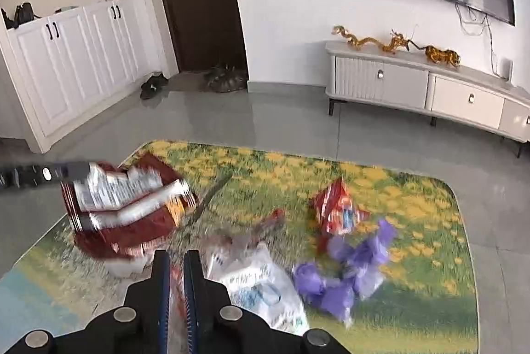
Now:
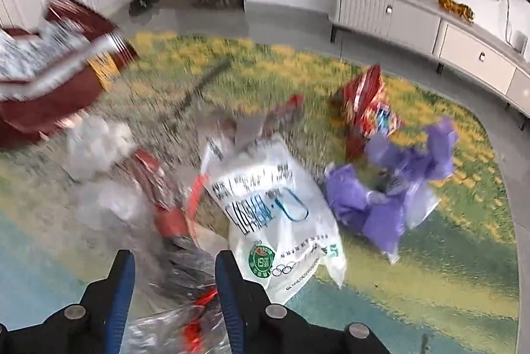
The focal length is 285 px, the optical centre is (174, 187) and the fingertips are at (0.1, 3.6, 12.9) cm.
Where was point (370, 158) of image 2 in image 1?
[330, 254]
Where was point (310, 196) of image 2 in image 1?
[285, 285]
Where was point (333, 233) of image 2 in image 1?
[299, 310]
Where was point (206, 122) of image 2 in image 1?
[210, 240]
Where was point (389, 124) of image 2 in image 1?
[354, 219]
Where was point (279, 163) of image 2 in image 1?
[261, 265]
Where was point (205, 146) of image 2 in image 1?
[210, 257]
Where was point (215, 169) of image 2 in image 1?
[217, 273]
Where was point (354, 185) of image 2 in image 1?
[313, 277]
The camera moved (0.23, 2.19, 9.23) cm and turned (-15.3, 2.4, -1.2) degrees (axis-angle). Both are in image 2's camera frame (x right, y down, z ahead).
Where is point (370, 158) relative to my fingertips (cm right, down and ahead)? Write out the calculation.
Match in image 1: (330, 254)
Lens distortion: too large to triangulate
Estimated depth ~ 16.8 cm
Right of the camera ~ 14.1 cm
Down from the camera ~ -2.0 cm
From the fingertips = (right, down, depth) - fingertips = (14.1, -2.0, 16.8) - (0.1, 3.6, 12.9) = (14.0, -5.6, 3.9) cm
Between the fingers? no
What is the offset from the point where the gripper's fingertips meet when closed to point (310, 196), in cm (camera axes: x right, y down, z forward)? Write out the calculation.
Match in image 1: (285, 285)
Lens distortion: noticeable, but triangulation still works here
With the camera's turn undone = (285, 285) rotated by (15.3, -2.4, 1.2) degrees = (265, 206)
Shift in x = 265 - 310 = -45 px
Pixels from centre = 265 - 174 = 91 px
Depth = (focal length * move right - pixels from centre * move ahead) / shift = (285 * 0.23 - 91 * 9.23) / (-45) = (65.55 - 839.93) / (-45) = -774.38 / (-45) = 17.2 cm
Right of the camera ~ 9.0 cm
Down from the camera ~ 0.6 cm
From the fingertips = (right, down, depth) - fingertips = (9.0, 0.6, 17.2) - (0.1, 3.6, 12.9) = (8.9, -3.0, 4.3) cm
Between the fingers? no
